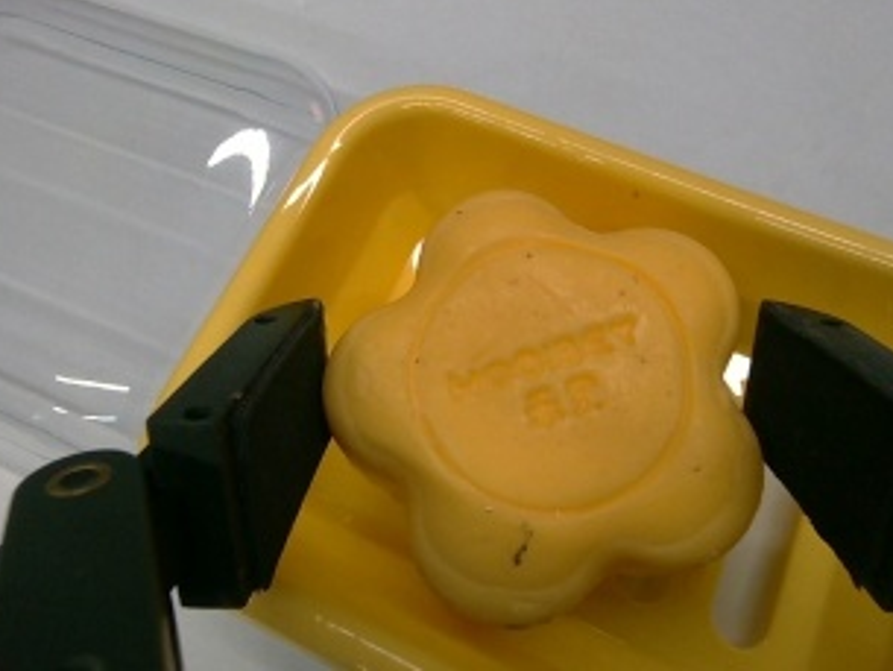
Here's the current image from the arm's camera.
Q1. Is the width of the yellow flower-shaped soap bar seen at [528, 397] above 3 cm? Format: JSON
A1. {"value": true}

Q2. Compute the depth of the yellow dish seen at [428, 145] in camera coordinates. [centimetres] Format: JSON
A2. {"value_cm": 11.8}

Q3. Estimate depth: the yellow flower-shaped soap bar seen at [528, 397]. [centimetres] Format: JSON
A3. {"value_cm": 7.5}

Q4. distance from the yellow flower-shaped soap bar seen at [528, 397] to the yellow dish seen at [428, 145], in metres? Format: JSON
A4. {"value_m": 0.062}

